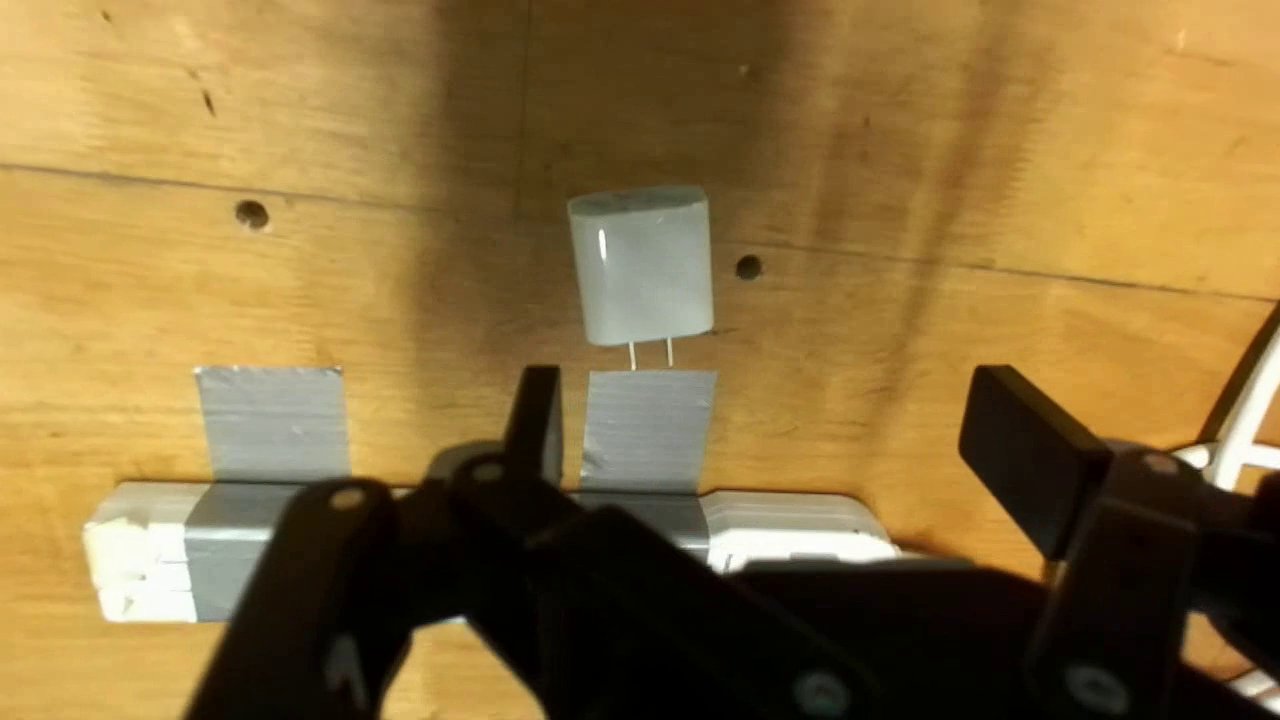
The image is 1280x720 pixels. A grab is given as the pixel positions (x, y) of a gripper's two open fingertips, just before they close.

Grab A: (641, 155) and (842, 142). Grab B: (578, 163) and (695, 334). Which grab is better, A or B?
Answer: B

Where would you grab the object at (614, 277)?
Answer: [[542, 269], [734, 243]]

